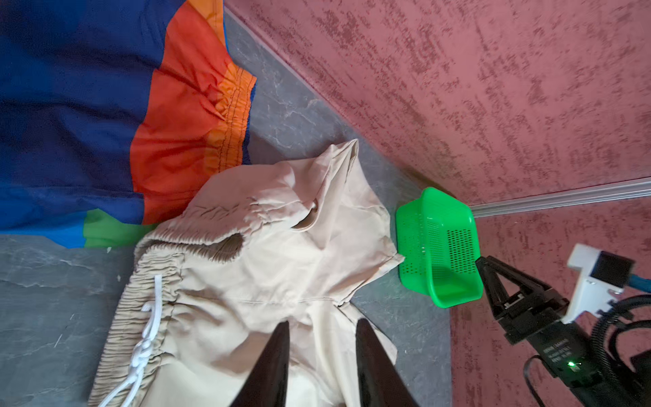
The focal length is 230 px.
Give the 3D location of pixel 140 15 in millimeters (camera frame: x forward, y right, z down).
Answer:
(246, -197, -188)

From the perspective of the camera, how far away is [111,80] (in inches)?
8.68

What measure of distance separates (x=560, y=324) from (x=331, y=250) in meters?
0.320

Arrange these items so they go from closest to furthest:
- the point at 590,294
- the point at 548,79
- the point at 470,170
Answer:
the point at 590,294, the point at 548,79, the point at 470,170

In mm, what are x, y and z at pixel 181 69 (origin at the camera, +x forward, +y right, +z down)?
(269, -167, -146)

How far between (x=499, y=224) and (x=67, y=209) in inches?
40.07

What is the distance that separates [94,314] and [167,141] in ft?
0.558

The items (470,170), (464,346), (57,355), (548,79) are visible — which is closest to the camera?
(57,355)

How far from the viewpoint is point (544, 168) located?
1.960 feet

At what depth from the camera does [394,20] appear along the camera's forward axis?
14.27 inches

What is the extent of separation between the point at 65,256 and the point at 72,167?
0.286 feet

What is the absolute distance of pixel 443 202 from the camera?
65.8 centimetres

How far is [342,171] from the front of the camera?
45.6 cm

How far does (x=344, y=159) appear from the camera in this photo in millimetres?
462

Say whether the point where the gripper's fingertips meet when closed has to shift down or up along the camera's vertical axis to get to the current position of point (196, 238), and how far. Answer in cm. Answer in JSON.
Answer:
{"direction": "up", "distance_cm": 2.4}

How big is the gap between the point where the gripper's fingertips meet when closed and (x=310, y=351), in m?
0.289

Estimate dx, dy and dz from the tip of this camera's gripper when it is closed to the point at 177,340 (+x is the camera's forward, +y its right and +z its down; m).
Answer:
(0.112, -0.130, 0.066)

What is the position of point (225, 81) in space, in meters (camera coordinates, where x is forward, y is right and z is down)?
(0.285, -0.121, -0.140)

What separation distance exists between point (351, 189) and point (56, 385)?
0.454 m

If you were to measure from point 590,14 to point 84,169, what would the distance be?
0.615 metres

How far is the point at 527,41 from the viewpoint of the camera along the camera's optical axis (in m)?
0.354

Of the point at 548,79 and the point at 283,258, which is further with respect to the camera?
the point at 548,79

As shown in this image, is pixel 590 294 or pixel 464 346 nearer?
pixel 590 294

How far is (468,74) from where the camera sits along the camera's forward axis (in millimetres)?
415

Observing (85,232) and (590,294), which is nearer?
(85,232)

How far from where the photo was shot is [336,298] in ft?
1.318

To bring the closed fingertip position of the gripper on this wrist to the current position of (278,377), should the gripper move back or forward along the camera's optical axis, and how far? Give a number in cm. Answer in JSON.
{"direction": "back", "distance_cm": 2.1}
